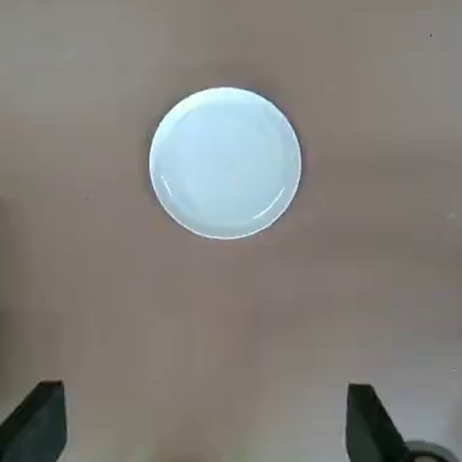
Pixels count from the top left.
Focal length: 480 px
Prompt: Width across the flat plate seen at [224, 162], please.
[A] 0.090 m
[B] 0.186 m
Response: [B] 0.186 m

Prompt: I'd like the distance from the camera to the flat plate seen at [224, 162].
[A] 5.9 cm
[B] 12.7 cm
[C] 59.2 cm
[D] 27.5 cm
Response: [C] 59.2 cm

